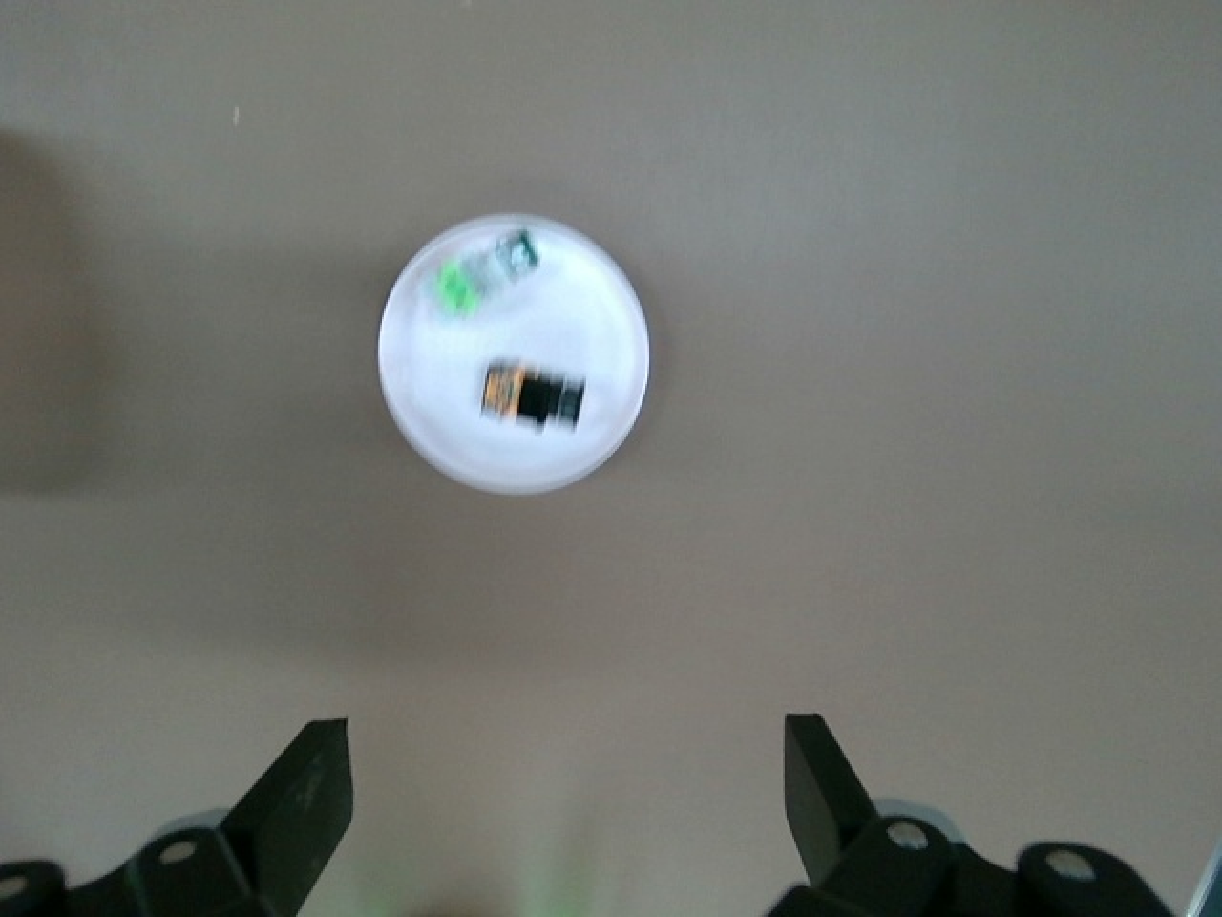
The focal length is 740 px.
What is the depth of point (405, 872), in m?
0.658
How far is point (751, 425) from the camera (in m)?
0.533
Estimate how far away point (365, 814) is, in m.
0.640
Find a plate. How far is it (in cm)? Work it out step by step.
Pixel: (516, 335)
Endpoints: (513, 214), (513, 491)
Size in the image = 491 − 214 = 277 px
Real size ≈ 19.1 cm
Distance = focal length × real size / size in the image = 740 × 19.1 / 277 = 51.0 cm
